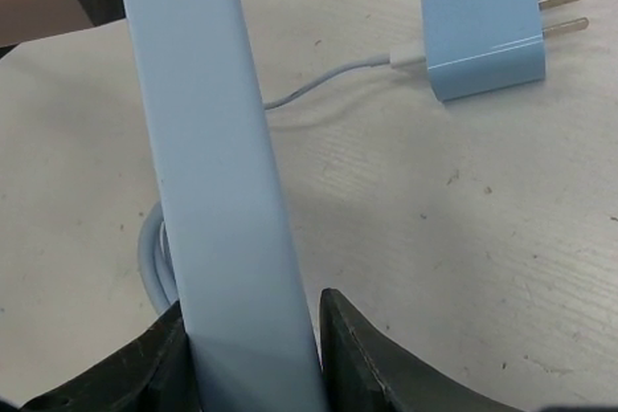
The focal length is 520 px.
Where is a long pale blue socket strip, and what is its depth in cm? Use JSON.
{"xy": [246, 311], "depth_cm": 11.3}
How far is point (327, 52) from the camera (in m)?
0.26
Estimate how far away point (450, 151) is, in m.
0.22
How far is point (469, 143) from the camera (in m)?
0.21
